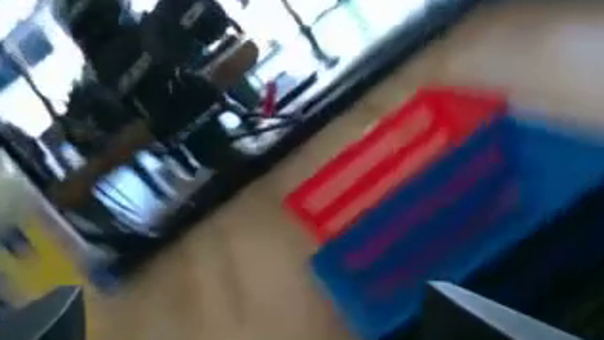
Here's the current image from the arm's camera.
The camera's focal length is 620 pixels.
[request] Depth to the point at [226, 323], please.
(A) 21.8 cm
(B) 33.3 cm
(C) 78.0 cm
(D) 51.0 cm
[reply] (D)
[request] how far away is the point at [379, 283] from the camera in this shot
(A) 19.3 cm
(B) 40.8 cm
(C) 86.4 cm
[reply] (B)
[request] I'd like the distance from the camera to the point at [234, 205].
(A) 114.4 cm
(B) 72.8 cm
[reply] (B)
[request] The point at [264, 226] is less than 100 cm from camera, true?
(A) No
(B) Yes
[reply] (B)
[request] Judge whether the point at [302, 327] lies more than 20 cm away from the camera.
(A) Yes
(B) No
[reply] (A)
